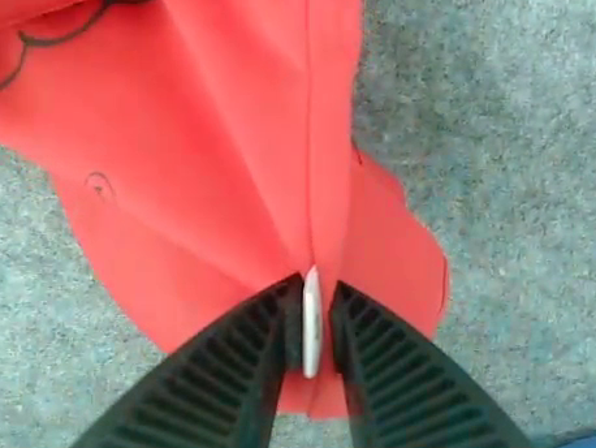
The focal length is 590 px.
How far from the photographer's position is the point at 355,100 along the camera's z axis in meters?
0.222

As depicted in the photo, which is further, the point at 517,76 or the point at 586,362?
the point at 586,362

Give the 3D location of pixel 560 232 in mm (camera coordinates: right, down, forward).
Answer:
(112, 4, 242)

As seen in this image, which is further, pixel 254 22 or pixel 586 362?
pixel 586 362

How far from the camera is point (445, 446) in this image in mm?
84

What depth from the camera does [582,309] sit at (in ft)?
0.833

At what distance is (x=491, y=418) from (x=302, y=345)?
0.050m

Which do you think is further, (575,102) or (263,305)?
(575,102)

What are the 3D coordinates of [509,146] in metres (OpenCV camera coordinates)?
(0.085, -0.031, 0.229)

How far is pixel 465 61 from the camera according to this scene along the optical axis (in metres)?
0.218

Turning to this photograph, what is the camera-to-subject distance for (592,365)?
0.864 ft

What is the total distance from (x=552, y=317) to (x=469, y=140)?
0.092m

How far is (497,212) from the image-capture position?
23.8 cm

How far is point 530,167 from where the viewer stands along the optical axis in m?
0.232

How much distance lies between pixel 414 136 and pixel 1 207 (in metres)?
0.159

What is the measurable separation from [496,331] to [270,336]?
0.173 metres

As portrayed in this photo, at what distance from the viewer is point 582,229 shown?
0.242 metres

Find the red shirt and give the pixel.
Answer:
[202,119]
